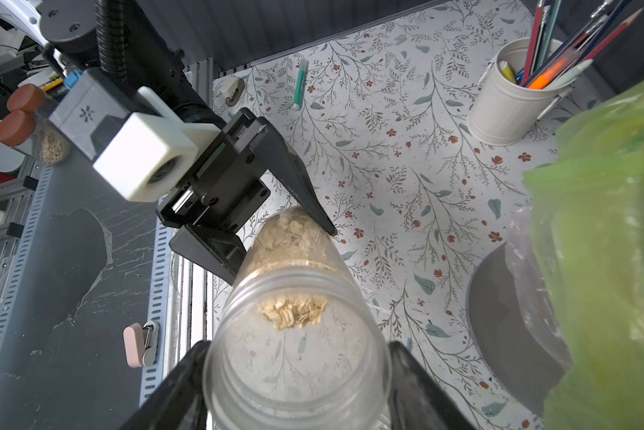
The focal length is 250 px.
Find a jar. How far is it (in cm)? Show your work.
Position in the image: (296, 372)
Edges: (218, 324), (376, 324)
Size in the image = 376 - 218 = 158 px
Physical size: about 5.7 cm
Depth = focal length * physical size / size in the image = 250 * 5.7 / 158 = 9.0 cm
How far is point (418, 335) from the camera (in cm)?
35.9
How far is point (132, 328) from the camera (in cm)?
39.9
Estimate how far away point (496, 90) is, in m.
0.359
